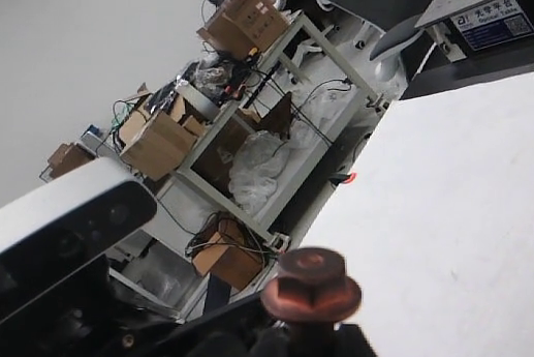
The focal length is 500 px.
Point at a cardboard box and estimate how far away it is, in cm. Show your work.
Location: (230, 263)
Edge pixels: (209, 239), (250, 280)
Size in pixels = √((250 − 209)² + (280 − 239)²) = 58 px
True size ≈ 26.8 cm
Distance from the camera = focal length × true size / size in pixels = 500 × 26.8 / 58 = 231.0 cm
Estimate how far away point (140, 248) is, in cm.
326.5
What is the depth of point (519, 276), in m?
0.448
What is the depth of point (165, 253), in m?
3.074
